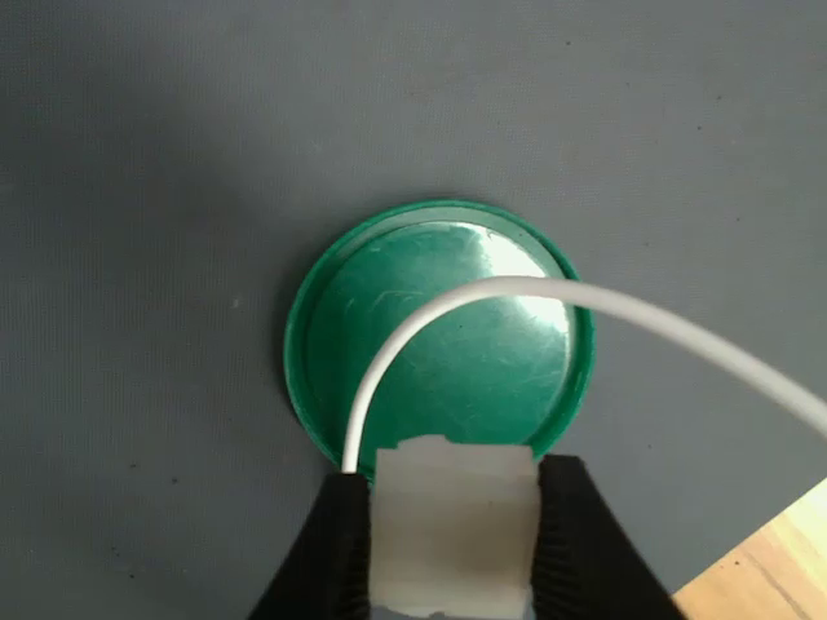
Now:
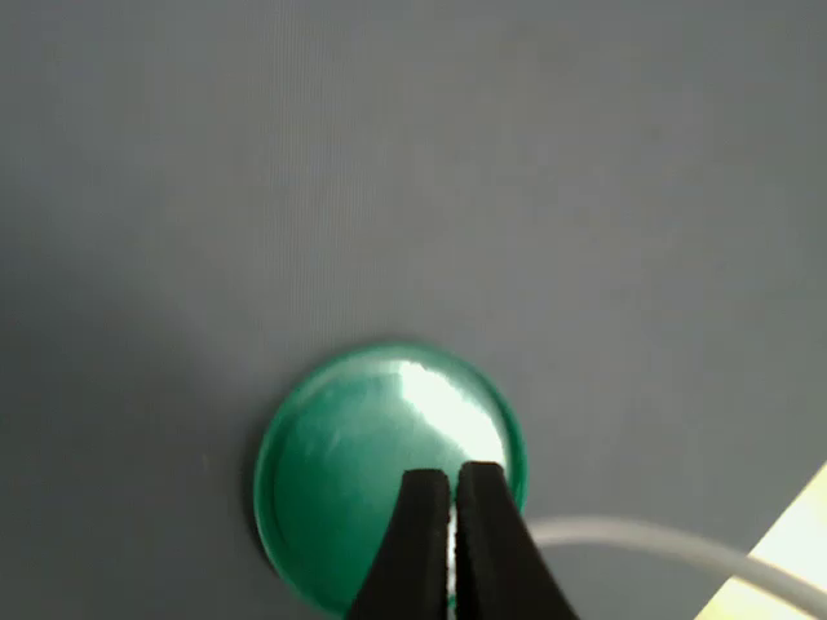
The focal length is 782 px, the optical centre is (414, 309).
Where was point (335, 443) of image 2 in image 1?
[379, 300]
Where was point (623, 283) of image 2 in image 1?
[744, 157]
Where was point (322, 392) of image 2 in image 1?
[368, 245]
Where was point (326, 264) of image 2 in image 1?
[388, 95]
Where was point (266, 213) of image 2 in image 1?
[324, 24]
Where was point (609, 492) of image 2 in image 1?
[677, 393]
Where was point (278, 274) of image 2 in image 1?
[331, 101]
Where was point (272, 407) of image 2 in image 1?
[312, 254]
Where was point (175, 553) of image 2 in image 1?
[199, 393]
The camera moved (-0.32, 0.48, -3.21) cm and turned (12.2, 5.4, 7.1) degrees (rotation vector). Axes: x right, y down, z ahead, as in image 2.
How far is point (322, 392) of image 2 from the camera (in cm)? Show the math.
Match in image 1: (368, 245)
Lens distortion: small
With the camera's turn undone = (368, 245) rotated by (-12.2, -5.4, -7.1) degrees = (296, 423)
Parallax in y = 423 - 392 = 31 px
Pixels from centre = 423 - 309 = 114 px
Depth = (focal length * move down - pixels from centre * move ahead) / parallax = (782 * 0.48 - 114 * (-3.21)) / 31 = (375.36 - (-365.94)) / 31 = 741.3 / 31 = 23.9 cm
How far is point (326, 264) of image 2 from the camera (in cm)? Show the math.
Match in image 1: (388, 95)
Lens distortion: small
With the camera's turn undone = (388, 95) rotated by (-12.2, -5.4, -7.1) degrees = (300, 274)
Parallax in x = 300 - 326 = -26 px
Pixels from centre = 300 - 414 = -114 px
Depth = (focal length * move right - pixels from centre * move ahead) / parallax = (782 * (-0.32) - (-114) * (-3.21)) / (-26) = (-250.24 - 365.94) / (-26) = -616.18 / (-26) = 23.7 cm
